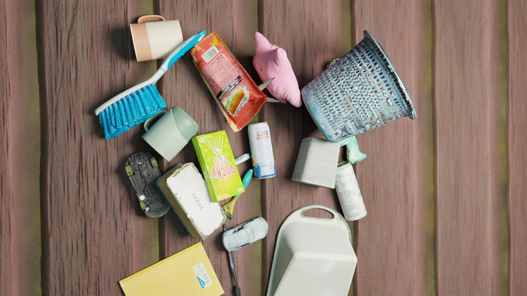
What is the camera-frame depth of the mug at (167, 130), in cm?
86.6
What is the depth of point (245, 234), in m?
0.908
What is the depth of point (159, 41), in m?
0.817
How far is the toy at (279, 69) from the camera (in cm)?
88.6
